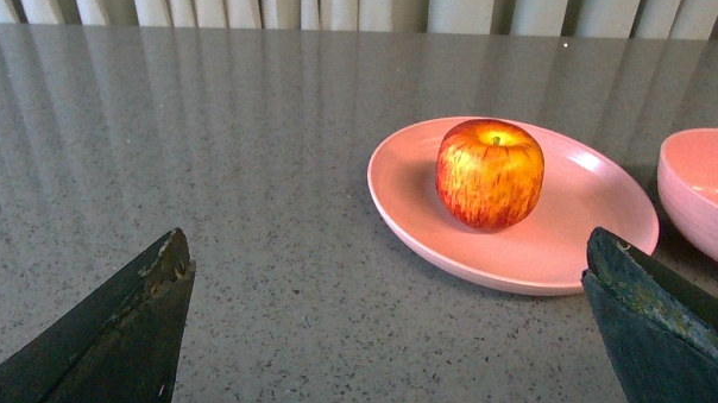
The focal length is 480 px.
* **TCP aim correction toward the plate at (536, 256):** 12 cm to the right / 15 cm down
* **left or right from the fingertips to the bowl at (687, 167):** right
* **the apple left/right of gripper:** right
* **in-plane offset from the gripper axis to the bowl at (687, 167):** 25 cm to the right / 13 cm down
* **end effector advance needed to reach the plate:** 15 cm
